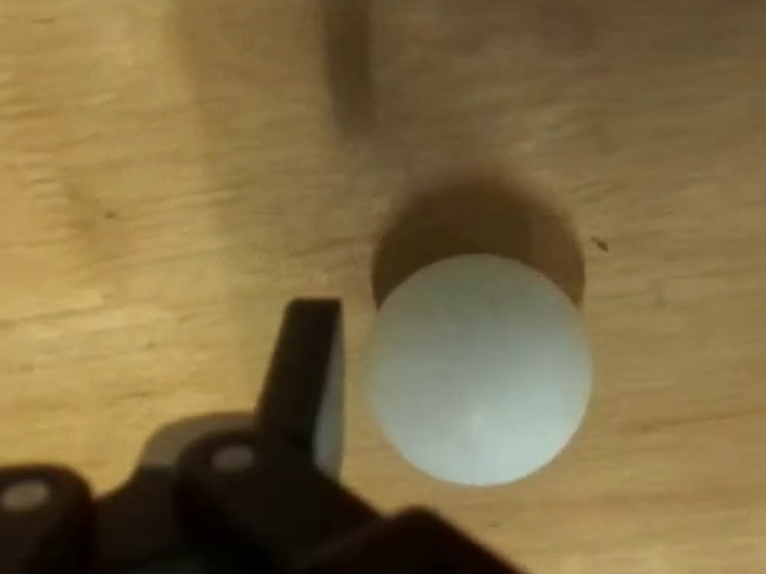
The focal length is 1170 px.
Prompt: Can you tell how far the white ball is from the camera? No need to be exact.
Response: 7 in.

